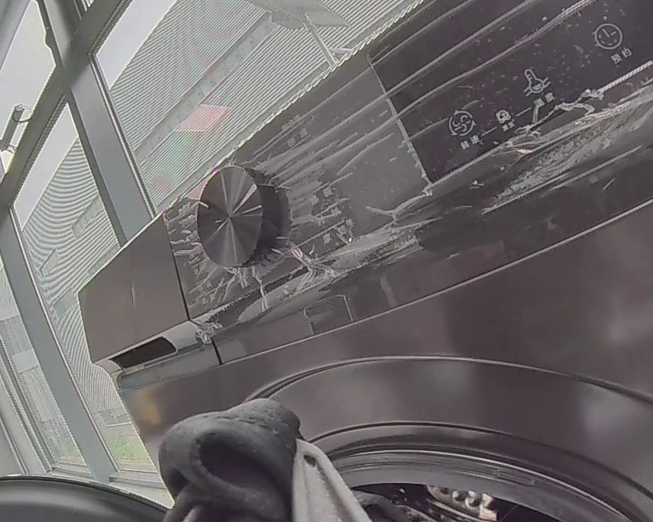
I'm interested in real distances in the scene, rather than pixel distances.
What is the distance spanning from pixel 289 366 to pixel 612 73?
22.3 cm

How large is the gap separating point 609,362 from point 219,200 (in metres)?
0.21

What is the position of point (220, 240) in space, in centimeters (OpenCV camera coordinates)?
(-6.2, -1.2, 22.6)

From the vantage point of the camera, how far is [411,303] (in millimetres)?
193

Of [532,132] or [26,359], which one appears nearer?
[532,132]

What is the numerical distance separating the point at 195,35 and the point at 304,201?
1.23 metres

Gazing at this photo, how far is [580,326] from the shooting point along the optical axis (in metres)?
0.16

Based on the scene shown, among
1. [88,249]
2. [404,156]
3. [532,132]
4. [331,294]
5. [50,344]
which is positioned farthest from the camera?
[50,344]

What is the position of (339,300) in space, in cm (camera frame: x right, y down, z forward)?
(0.7, 2.1, 21.2)

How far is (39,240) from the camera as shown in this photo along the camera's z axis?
79.39 inches

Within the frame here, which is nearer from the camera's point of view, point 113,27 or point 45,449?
point 113,27

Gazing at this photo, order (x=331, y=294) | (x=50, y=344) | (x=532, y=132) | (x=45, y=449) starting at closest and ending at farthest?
(x=532, y=132), (x=331, y=294), (x=50, y=344), (x=45, y=449)

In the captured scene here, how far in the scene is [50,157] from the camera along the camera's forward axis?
1741 millimetres

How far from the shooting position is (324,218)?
20.0 centimetres

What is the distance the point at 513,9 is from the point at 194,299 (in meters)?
0.25

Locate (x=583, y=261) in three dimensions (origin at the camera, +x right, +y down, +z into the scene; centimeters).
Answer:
(10.6, 0.1, 15.1)

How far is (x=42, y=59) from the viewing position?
5.130 feet

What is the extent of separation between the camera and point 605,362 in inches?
6.14

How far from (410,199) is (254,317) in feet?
0.41

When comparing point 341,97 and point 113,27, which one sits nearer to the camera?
point 341,97

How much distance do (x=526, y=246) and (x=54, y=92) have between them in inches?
84.11

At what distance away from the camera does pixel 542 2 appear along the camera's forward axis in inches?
5.01

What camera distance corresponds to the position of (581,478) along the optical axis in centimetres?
18.0
